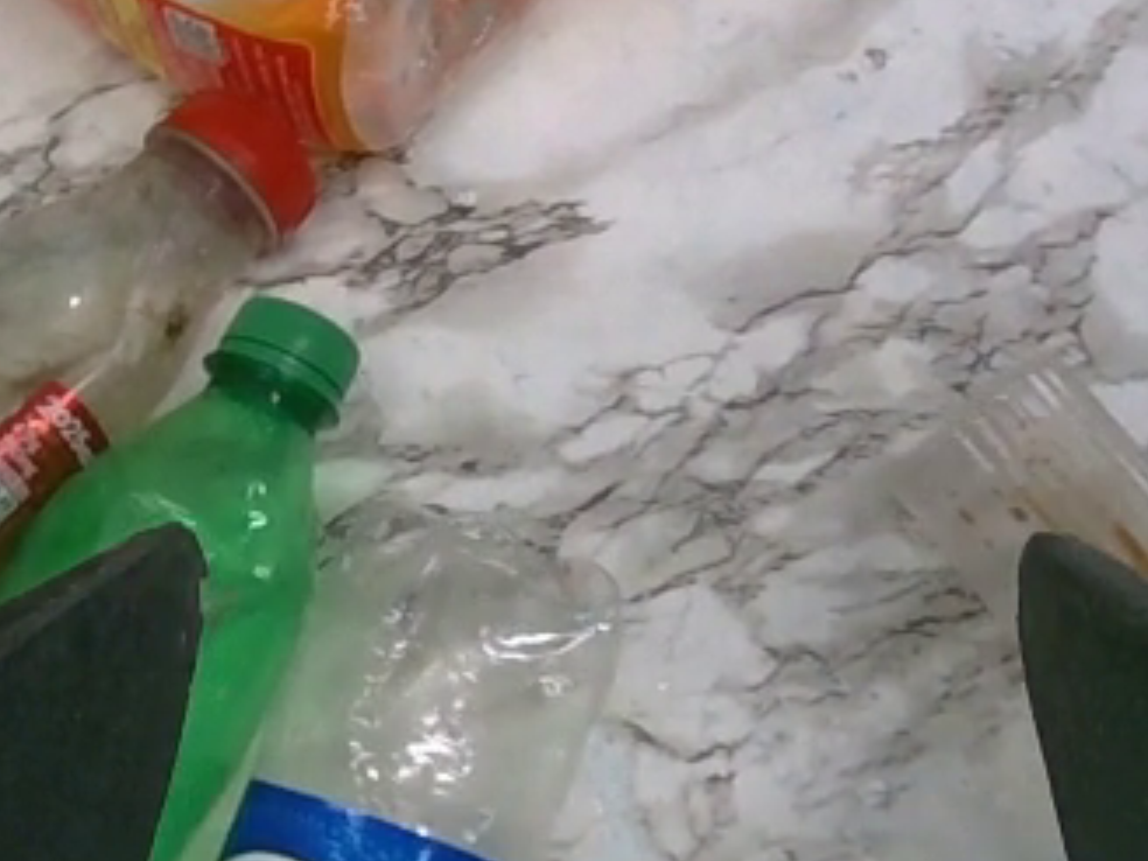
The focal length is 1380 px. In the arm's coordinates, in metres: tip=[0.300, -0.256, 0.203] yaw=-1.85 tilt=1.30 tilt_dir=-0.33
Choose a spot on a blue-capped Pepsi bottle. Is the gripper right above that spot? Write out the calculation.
Blue-capped Pepsi bottle: pixel (453, 680)
Where the gripper would land: (501, 761)
Error right in the image: about -0.010 m
Error up in the image: about 0.015 m
Image right, in the arm's axes = (cos(yaw), sin(yaw)) = (cos(-1.85), sin(-1.85)) = (-0.276, -0.961)
Image up, in the arm's axes = (-sin(yaw), cos(yaw)) = (0.961, -0.276)
Move = error right * image right + error up * image up = -0.010 * (-0.276, -0.961) + 0.015 * (0.961, -0.276) = (0.017, 0.005) m
Goal = tip + move = (0.300, -0.256) + (0.017, 0.005) = (0.317, -0.251) m
Length of the move = sqrt(0.017^2 + 0.005^2) = 0.018 m
Lined up (within 0.02 m)? 0.018 < 0.02, so yes
